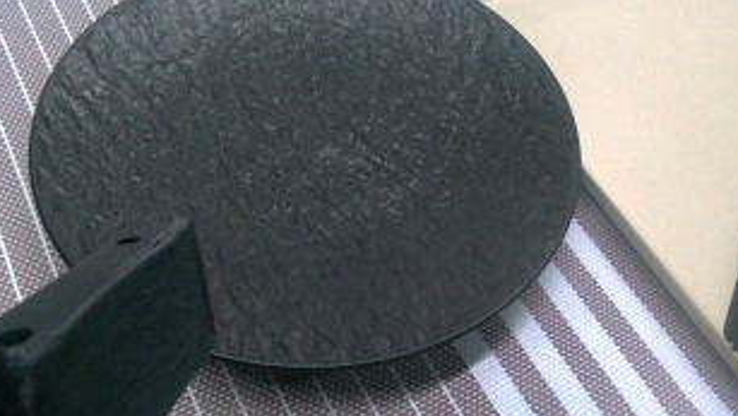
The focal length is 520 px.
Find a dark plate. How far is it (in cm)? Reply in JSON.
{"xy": [347, 128], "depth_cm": 22.4}
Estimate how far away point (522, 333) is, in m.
0.202
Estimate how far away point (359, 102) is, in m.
0.231
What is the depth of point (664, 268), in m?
0.218
